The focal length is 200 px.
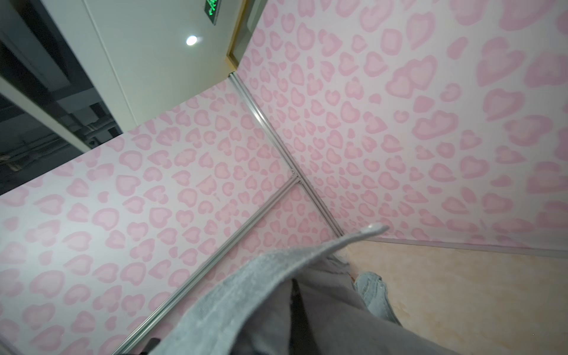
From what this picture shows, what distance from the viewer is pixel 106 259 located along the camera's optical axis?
64.7cm

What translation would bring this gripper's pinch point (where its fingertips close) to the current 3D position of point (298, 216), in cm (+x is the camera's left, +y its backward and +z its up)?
(-8.1, -90.9, -12.8)

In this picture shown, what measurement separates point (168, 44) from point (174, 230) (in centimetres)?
221.4

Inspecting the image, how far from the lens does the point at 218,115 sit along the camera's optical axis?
897 millimetres

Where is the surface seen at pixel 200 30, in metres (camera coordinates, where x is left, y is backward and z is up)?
(0.939, -2.264, 1.582)

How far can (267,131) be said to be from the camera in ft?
3.197

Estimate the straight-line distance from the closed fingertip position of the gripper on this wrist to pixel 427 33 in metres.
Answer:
0.578

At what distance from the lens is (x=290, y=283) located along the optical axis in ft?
0.286

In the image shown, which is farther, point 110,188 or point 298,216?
point 298,216

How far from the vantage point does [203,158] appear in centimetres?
84.1

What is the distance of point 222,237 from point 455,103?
0.844 meters

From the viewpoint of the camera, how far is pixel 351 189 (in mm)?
850

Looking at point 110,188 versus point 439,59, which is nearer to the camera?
point 439,59

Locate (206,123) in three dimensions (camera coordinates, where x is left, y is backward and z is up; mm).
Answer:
(330, -868, 224)

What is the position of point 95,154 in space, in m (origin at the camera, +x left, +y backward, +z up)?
(0.641, -0.679, 0.076)

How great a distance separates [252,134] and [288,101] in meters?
0.241

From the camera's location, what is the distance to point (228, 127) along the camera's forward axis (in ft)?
2.987

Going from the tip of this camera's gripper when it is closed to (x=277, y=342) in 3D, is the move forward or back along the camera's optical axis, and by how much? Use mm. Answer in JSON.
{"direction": "back", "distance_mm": 34}

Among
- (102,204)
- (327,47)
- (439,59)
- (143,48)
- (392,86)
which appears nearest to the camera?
(439,59)

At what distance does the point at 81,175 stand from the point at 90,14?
1535mm

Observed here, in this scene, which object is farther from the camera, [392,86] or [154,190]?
[154,190]

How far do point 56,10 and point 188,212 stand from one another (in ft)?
5.443

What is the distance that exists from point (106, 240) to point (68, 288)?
0.145 meters

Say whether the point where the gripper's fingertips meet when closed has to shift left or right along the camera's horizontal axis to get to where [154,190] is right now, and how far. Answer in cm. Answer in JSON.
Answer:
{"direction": "left", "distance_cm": 47.8}

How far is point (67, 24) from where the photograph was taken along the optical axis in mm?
1386

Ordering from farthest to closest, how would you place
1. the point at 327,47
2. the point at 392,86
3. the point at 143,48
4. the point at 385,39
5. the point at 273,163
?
the point at 143,48
the point at 273,163
the point at 327,47
the point at 392,86
the point at 385,39

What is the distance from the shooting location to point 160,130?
784 millimetres
